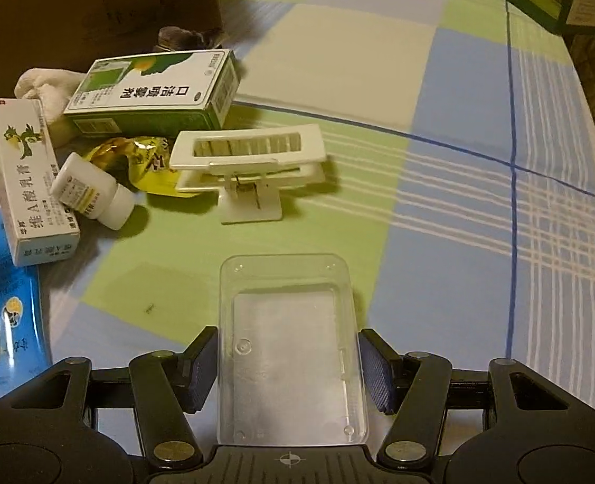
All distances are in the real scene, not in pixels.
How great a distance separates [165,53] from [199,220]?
125 millimetres

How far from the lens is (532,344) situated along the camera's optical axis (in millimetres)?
175

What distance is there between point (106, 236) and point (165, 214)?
39 millimetres

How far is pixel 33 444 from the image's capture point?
1.96 inches

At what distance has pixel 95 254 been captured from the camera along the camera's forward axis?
0.213 m

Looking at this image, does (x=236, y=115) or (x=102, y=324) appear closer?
(x=102, y=324)

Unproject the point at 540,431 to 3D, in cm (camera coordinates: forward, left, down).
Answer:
(5.5, -4.4, 3.4)

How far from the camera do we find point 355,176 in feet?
0.777

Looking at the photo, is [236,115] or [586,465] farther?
[236,115]

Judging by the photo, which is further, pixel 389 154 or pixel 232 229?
pixel 389 154

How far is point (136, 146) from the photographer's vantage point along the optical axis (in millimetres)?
231

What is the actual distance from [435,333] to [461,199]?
8.8 cm

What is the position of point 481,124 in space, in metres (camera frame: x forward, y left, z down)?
(0.259, -0.135, -0.085)

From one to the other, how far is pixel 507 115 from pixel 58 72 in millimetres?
347

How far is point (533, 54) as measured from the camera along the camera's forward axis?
31.3cm

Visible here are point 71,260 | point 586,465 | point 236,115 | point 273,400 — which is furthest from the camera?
point 236,115

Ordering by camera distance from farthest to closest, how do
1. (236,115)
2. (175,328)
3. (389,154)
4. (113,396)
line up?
1. (236,115)
2. (389,154)
3. (175,328)
4. (113,396)

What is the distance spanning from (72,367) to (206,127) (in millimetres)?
180

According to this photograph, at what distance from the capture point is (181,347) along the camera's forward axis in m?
0.183

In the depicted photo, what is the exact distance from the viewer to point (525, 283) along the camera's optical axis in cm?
19.4

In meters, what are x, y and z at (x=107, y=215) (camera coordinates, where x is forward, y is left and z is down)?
(0.204, 0.106, -0.015)

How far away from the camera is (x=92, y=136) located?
0.254 metres

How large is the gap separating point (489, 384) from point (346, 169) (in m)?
0.179
